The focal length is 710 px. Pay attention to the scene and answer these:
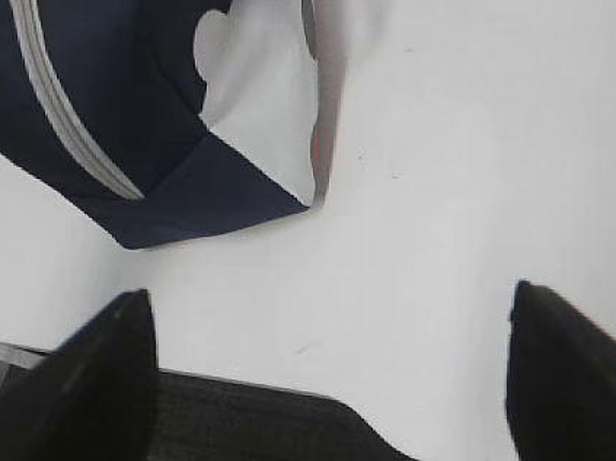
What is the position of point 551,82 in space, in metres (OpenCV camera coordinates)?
(0.156, -0.095, 0.450)

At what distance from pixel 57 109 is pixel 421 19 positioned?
27.4 cm

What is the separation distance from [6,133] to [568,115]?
32.1 centimetres

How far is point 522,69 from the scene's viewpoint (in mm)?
459

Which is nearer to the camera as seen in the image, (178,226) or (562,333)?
(562,333)

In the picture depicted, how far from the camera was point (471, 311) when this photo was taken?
41.2 centimetres

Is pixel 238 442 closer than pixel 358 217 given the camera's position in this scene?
No

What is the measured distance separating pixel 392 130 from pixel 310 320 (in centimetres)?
13.8

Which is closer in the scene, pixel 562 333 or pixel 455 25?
pixel 562 333

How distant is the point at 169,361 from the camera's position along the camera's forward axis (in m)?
0.456

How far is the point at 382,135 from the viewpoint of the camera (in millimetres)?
472

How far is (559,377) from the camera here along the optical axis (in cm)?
9.6

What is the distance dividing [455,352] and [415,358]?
0.023m

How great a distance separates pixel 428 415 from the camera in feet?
1.307

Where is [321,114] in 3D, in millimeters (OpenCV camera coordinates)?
(9, -81, 494)

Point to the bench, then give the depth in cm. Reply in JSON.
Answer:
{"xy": [567, 86], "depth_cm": 44.5}

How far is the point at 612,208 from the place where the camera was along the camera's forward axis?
40.9 cm

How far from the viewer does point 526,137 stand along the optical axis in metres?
0.441
